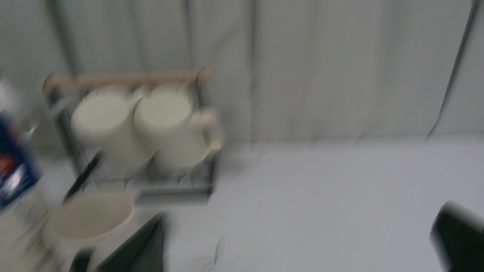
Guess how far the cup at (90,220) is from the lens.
15.9 in
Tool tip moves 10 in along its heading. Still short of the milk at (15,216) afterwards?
No
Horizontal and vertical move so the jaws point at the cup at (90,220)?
Left: 8.6 in / down: 8.4 in
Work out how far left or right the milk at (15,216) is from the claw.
Left: 10.1 in
